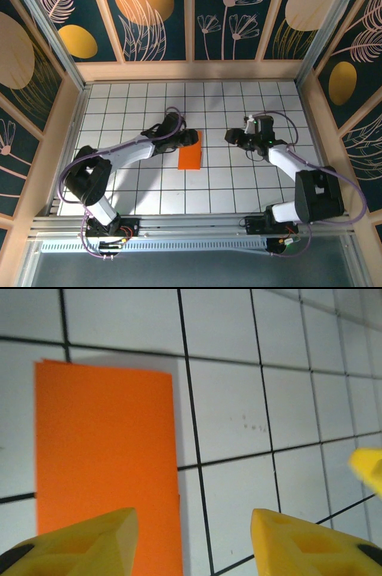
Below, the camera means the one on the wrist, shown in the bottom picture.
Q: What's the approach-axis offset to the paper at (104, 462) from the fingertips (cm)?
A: ~7.5 centimeters.
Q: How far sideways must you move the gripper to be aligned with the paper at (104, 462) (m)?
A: Left by 0.064 meters.
